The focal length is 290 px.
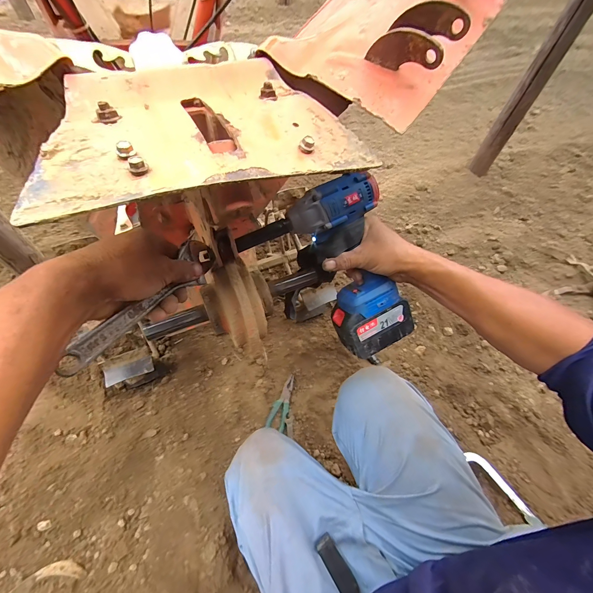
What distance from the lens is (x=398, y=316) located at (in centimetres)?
45.1

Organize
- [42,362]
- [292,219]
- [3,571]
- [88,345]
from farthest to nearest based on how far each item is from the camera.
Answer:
[3,571] → [292,219] → [88,345] → [42,362]

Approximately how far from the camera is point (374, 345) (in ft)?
1.483

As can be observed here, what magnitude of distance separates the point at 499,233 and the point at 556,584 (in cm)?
122.0

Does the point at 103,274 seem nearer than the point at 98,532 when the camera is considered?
Yes

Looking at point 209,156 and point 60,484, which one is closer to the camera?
point 209,156

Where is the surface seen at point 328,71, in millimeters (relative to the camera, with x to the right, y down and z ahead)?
(27, -191, 244)

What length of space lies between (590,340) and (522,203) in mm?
1213

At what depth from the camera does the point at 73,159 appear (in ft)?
0.563

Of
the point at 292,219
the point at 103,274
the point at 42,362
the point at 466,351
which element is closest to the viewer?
the point at 42,362

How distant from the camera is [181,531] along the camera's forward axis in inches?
25.15

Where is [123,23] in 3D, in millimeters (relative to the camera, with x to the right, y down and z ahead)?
(-305, -482, 507)

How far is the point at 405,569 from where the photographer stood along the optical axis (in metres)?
0.437

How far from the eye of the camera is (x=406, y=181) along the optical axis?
3.919 feet

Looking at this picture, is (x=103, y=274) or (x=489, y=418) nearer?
(x=103, y=274)

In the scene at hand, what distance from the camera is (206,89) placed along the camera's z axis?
248 millimetres

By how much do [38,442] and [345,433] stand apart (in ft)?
2.320

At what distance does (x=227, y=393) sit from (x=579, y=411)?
73.0 centimetres

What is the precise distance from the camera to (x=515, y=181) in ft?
4.300

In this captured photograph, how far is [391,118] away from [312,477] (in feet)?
1.862

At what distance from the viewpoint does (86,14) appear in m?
0.482

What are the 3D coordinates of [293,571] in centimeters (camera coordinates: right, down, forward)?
(-0.5, 42.6, 44.5)

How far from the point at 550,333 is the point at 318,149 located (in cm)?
36.3
